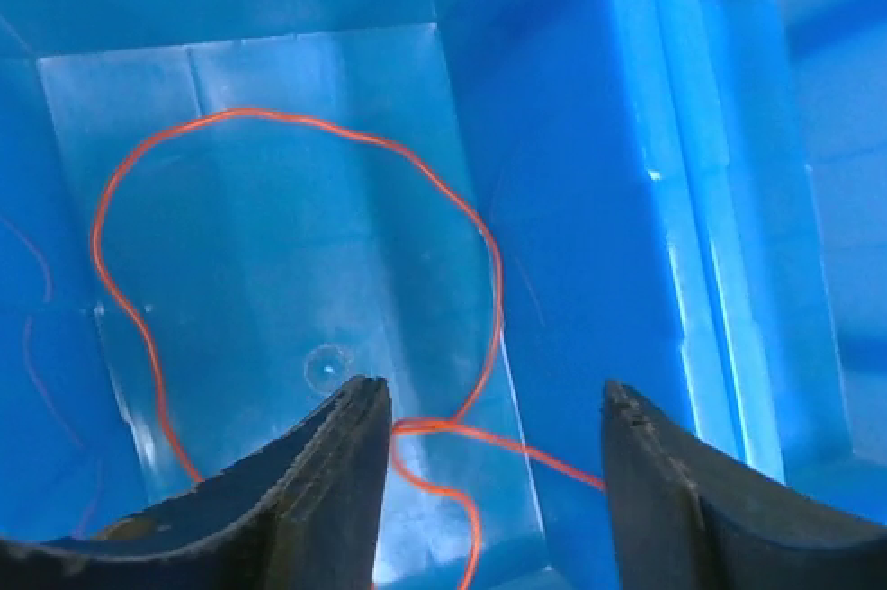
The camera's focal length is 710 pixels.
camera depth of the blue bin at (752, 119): 12 in.
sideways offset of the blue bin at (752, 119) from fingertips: 4 in right.
